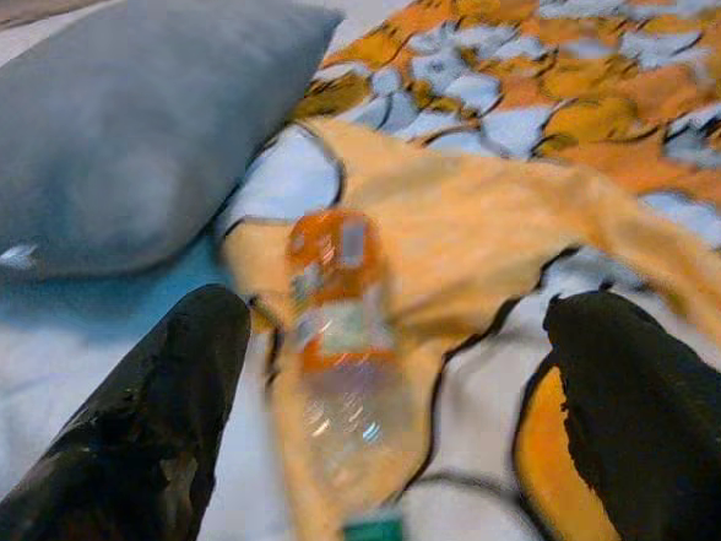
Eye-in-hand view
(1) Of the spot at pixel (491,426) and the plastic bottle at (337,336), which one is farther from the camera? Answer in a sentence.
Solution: It's the plastic bottle at (337,336).
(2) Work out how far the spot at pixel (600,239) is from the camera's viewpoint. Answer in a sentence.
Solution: The depth is 12.9 inches.
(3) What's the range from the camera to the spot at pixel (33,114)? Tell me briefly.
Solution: About 12.0 inches from the camera.
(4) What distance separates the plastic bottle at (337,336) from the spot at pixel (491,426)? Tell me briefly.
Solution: Roughly 4.1 inches.
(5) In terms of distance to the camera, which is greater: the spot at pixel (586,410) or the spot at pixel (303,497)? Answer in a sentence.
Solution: The spot at pixel (303,497) sits farther back.
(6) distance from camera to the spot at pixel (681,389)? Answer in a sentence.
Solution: It's roughly 2.6 inches from the lens.
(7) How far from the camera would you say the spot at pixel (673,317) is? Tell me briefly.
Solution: Depth: 11.0 inches.
